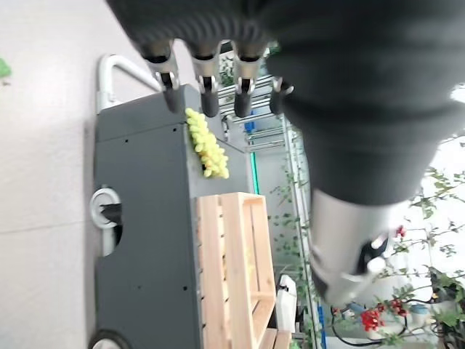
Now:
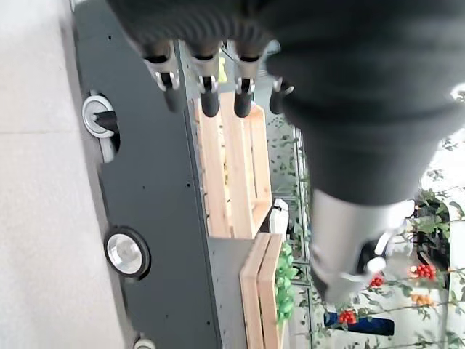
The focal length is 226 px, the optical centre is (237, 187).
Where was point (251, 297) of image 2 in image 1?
out of view
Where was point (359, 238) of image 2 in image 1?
on the gripper
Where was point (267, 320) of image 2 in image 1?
out of view
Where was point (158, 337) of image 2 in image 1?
out of view
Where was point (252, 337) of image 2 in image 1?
out of view
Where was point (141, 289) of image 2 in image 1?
out of view
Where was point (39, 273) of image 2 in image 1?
out of view
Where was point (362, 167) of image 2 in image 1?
on the gripper
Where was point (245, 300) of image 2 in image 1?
out of view
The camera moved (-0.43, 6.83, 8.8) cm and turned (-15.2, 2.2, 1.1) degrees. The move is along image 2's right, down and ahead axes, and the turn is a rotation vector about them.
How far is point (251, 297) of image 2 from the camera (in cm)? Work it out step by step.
In image 1: out of view, so can't triangulate
Estimated depth ≈ 74.1 cm
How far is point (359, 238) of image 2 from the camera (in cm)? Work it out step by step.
In image 1: it moves with the camera, so can't triangulate
Estimated depth ≈ 8.0 cm
